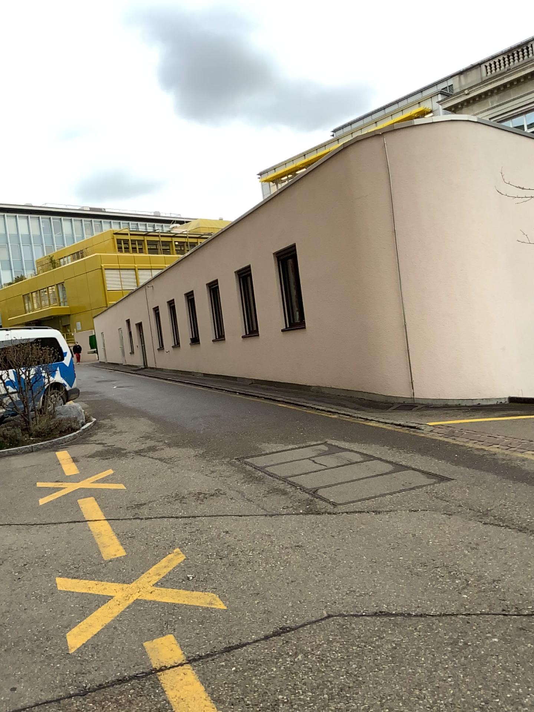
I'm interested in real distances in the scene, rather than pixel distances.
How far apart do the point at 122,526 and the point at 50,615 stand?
128 cm

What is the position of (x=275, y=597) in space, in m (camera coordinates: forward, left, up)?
(3.15, -0.05, -1.33)

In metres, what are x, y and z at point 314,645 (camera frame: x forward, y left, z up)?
(2.66, -0.22, -1.34)

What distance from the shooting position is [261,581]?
337 centimetres

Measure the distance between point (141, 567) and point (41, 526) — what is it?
1.32 m

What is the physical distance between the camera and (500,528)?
3855 millimetres

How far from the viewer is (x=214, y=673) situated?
251 cm

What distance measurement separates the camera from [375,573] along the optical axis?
11.0ft

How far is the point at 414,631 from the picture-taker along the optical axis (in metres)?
2.70

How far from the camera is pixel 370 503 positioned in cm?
460

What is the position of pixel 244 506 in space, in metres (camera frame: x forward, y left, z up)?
(4.78, 0.17, -1.28)

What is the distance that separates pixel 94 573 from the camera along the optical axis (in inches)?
146

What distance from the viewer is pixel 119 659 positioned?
267 cm

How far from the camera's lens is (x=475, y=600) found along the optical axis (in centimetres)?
294
